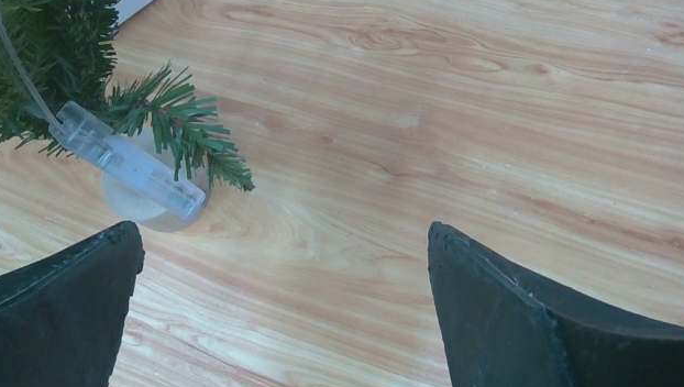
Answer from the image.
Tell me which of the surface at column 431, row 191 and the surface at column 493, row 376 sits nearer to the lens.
The surface at column 493, row 376.

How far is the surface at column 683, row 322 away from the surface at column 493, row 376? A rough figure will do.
About 317mm.

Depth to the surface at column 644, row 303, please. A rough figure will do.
About 346mm.

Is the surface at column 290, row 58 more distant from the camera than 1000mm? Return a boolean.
False

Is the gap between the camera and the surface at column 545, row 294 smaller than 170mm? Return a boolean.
True

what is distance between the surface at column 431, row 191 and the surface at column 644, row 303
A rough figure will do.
About 162mm.

